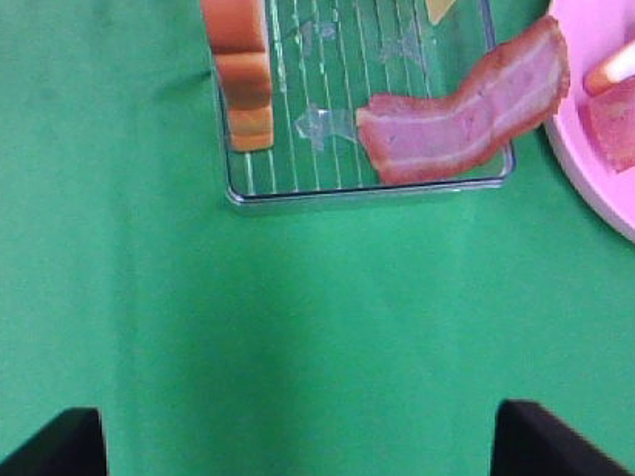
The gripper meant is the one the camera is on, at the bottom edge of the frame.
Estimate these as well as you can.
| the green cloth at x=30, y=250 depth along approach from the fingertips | 0.23 metres. |
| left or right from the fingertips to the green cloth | Left. |
